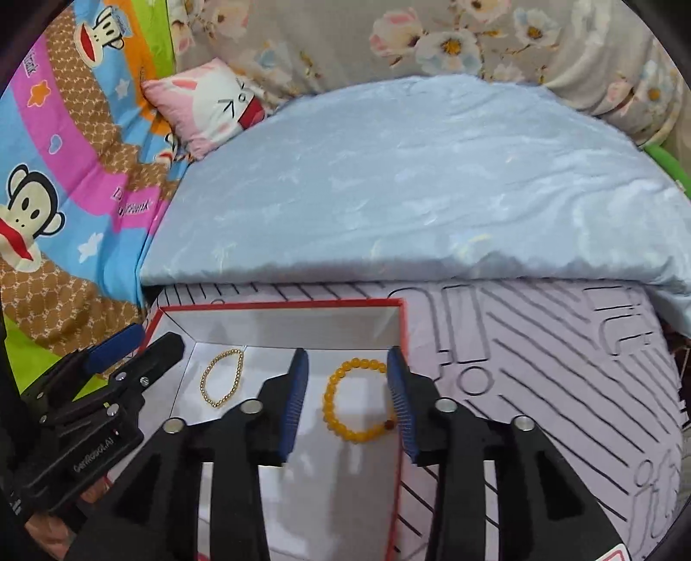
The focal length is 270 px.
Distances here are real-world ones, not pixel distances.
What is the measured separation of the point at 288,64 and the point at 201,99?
0.328 metres

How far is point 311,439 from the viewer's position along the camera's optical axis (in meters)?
0.174

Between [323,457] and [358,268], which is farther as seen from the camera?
[358,268]

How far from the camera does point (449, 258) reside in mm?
217

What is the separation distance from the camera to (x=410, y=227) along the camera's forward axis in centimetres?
24.4

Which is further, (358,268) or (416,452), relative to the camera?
(358,268)

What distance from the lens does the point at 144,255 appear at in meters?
0.342

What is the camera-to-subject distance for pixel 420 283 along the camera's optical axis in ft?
0.797

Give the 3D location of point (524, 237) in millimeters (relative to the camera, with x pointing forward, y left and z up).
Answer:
(208, -166, 49)

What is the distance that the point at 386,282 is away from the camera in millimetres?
249

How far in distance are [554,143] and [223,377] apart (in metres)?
0.625

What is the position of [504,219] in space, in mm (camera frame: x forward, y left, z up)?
(223, -155, 69)

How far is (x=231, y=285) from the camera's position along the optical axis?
0.300m

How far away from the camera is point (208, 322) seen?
8.58 inches

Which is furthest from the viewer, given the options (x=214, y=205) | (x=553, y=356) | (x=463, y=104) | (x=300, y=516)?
(x=463, y=104)

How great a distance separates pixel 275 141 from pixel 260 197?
0.883 ft

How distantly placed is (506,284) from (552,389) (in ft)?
0.349

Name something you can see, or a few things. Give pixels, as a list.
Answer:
- chunky amber bead bracelet [356, 400]
- thin gold bead bracelet [221, 377]
